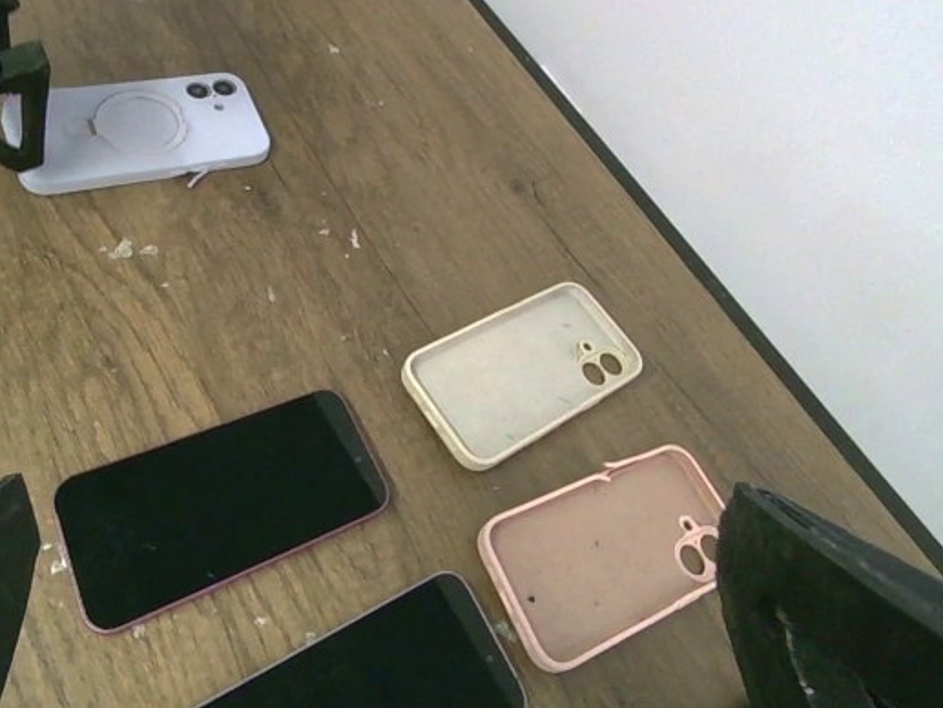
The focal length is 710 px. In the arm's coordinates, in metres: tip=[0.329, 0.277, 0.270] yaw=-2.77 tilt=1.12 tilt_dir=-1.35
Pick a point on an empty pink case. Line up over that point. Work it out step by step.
Empty pink case: at (606, 550)
Spot straight below the gripper: below the image
Offset right in the image: about 0.200 m
Offset up in the image: about 0.086 m
Image right, in the arm's axes = (cos(yaw), sin(yaw)) = (cos(-2.77), sin(-2.77)) = (-0.932, -0.363)
Image up, in the arm's axes = (-sin(yaw), cos(yaw)) = (0.363, -0.932)
Move = offset right * image right + offset up * image up = 0.200 * (-0.932, -0.363) + 0.086 * (0.363, -0.932) = (-0.155, -0.153) m
Target = tip + move = (0.329, 0.277) + (-0.155, -0.153) = (0.174, 0.124) m
Distance to move = sqrt((-0.155)^2 + (-0.153)^2) = 0.218 m
Already lined up (within 0.02 m)? 0.218 >= 0.02, so no
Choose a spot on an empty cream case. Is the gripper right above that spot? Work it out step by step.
Empty cream case: at (524, 373)
Spot straight below the gripper: below the image
Offset right in the image: about 0.163 m
Offset up in the image: about 0.186 m
Image right, in the arm's axes = (cos(yaw), sin(yaw)) = (cos(-2.77), sin(-2.77)) = (-0.932, -0.363)
Image up, in the arm's axes = (-sin(yaw), cos(yaw)) = (0.363, -0.932)
Move = offset right * image right + offset up * image up = 0.163 * (-0.932, -0.363) + 0.186 * (0.363, -0.932) = (-0.084, -0.233) m
Target = tip + move = (0.329, 0.277) + (-0.084, -0.233) = (0.245, 0.044) m
Distance to move = sqrt((-0.084)^2 + (-0.233)^2) = 0.248 m
Lined up (within 0.02 m)? 0.248 >= 0.02, so no
